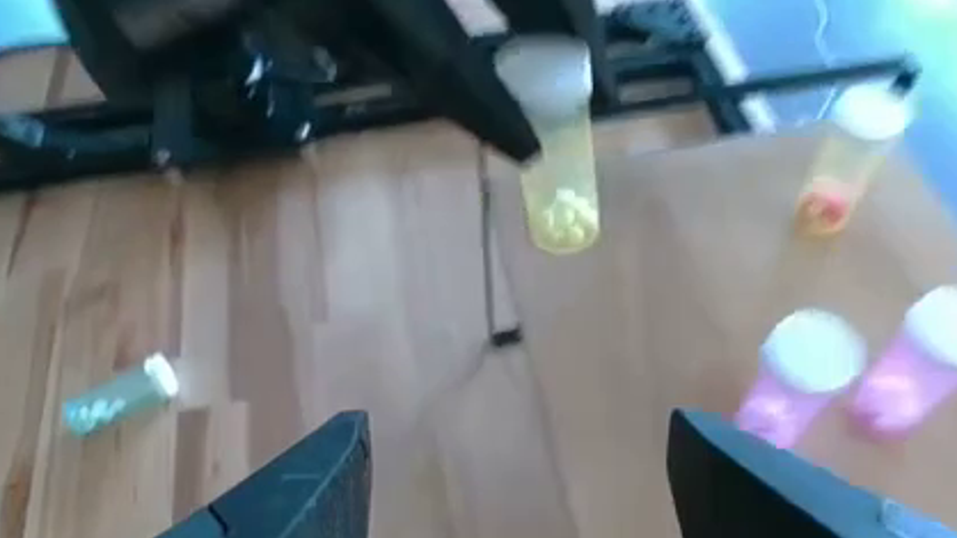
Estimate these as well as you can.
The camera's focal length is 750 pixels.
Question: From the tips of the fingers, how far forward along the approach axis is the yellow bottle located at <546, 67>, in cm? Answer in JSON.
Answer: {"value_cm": 9.7}

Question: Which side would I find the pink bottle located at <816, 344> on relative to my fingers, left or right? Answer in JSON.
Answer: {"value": "right"}

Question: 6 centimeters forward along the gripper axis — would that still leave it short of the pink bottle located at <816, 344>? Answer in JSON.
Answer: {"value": true}

